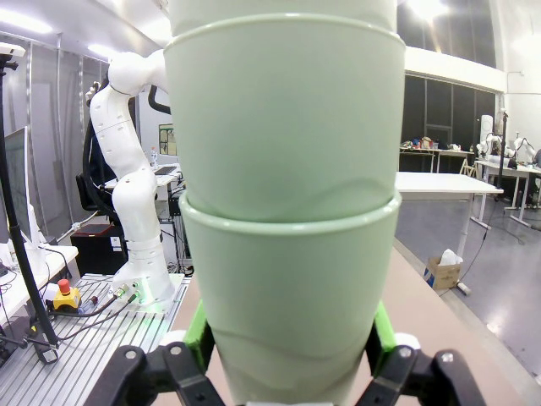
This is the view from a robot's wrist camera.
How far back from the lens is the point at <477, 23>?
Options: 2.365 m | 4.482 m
4.482 m
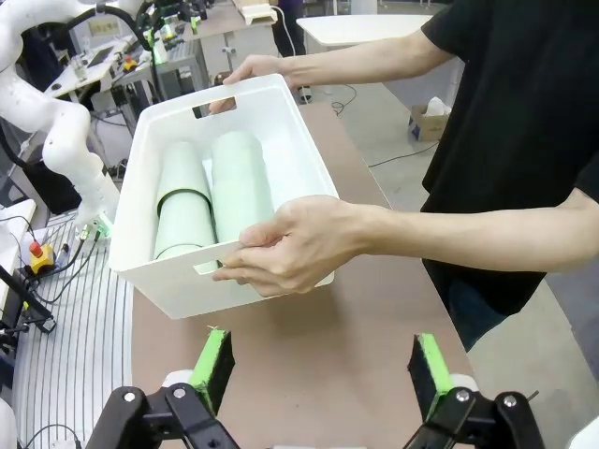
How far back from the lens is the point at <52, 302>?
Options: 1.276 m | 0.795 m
0.795 m
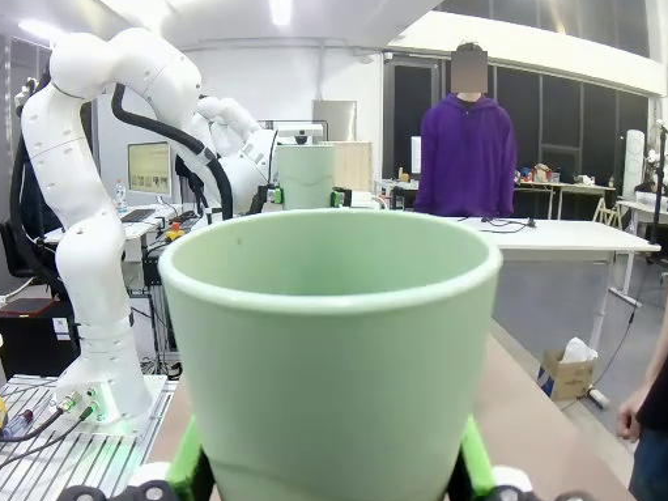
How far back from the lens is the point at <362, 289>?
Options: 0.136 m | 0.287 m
0.136 m
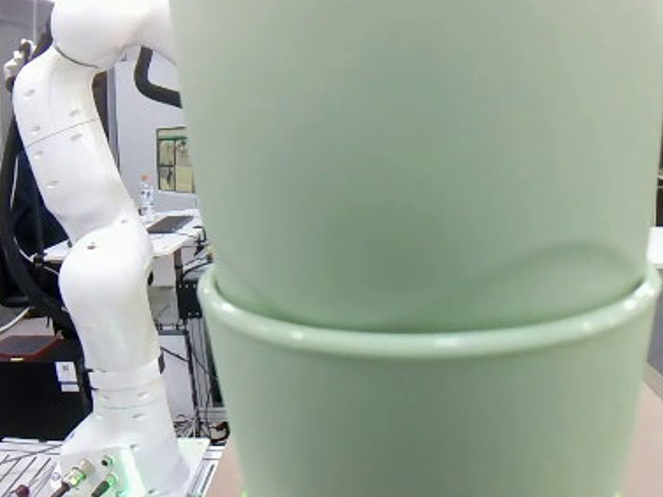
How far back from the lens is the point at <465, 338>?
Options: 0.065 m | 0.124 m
0.065 m
